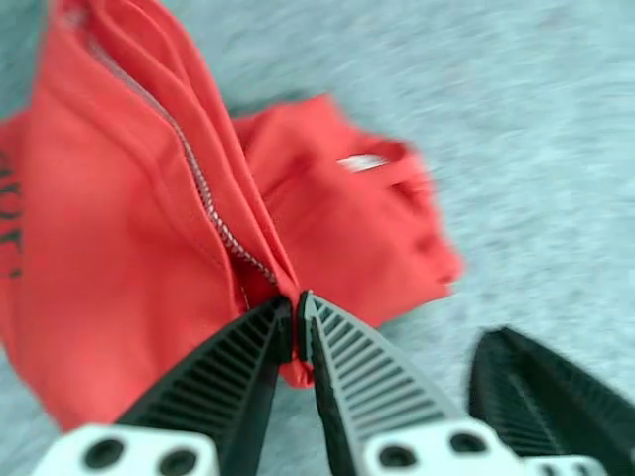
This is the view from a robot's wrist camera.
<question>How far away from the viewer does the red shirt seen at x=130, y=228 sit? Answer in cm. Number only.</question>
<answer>15.2</answer>
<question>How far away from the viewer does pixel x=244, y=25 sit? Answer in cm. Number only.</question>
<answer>17.4</answer>
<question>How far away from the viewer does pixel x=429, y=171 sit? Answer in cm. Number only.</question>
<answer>19.3</answer>
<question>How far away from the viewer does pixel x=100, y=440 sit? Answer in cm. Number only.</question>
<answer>7.1</answer>
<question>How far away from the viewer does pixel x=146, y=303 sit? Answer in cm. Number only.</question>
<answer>15.5</answer>
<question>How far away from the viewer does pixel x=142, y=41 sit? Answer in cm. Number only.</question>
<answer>14.6</answer>
